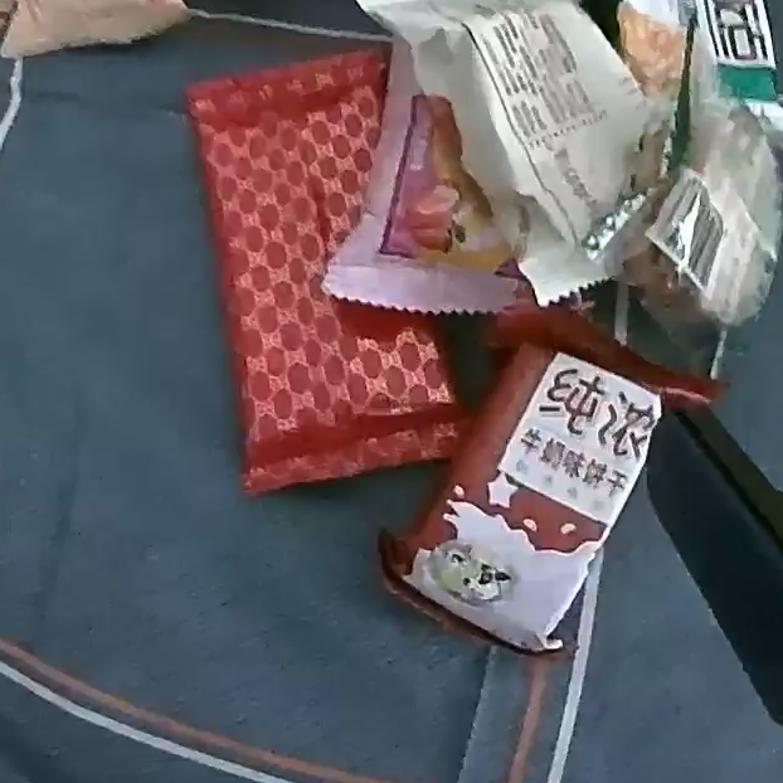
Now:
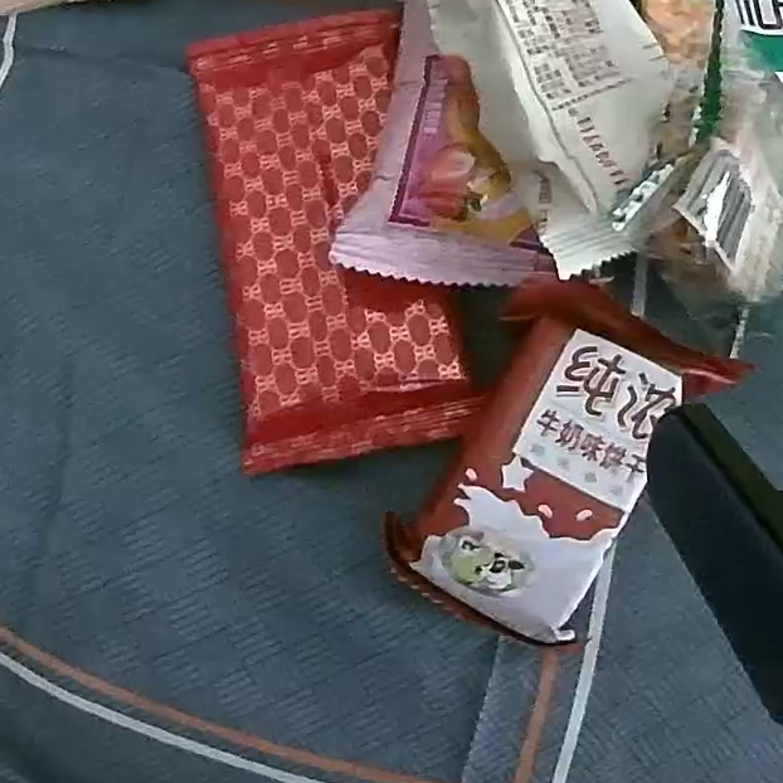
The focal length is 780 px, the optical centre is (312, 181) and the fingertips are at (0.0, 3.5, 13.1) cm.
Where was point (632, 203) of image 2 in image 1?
[605, 232]
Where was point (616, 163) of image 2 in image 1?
[590, 194]
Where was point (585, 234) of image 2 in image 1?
[562, 263]
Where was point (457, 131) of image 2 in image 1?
[442, 167]
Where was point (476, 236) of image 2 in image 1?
[461, 266]
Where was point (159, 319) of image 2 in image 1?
[161, 349]
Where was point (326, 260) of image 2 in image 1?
[320, 291]
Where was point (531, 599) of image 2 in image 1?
[518, 609]
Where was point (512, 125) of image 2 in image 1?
[493, 161]
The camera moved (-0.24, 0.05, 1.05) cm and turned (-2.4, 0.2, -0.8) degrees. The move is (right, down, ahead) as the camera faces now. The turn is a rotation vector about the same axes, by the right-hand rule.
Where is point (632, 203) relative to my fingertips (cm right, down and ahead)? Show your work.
Match in image 1: (605, 232)
Lens distortion: too large to triangulate
Depth by eye ≈ 14.6 cm
Right of the camera ≈ 6.4 cm
Down from the camera ≈ 0.4 cm
From the fingertips = (right, down, depth) - fingertips = (6.4, 0.4, 14.6) - (0.0, 3.5, 13.1) = (6.4, -3.1, 1.5) cm
Between the fingers? no
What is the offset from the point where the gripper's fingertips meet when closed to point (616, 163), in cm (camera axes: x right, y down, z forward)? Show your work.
Match in image 1: (590, 194)
Lens distortion: too large to triangulate
Depth by eye ≈ 15.3 cm
Right of the camera ≈ 6.3 cm
Down from the camera ≈ -0.4 cm
From the fingertips = (right, down, depth) - fingertips = (6.3, -0.4, 15.3) - (0.0, 3.5, 13.1) = (6.3, -3.9, 2.2) cm
Between the fingers? no
